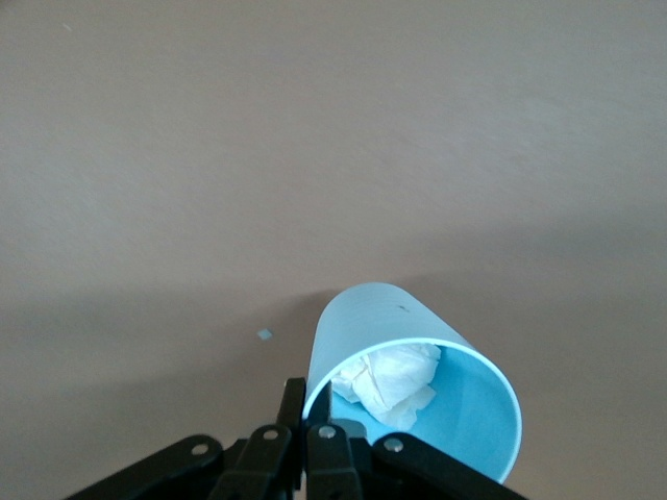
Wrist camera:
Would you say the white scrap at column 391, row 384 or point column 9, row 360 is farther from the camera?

Point column 9, row 360.

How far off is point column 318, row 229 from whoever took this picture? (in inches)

10.0 inches.

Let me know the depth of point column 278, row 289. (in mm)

255 millimetres.

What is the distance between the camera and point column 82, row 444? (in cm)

25.8 centimetres.

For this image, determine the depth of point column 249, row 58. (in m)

0.243 metres.

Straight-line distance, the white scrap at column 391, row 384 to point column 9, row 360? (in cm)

23.9 centimetres.

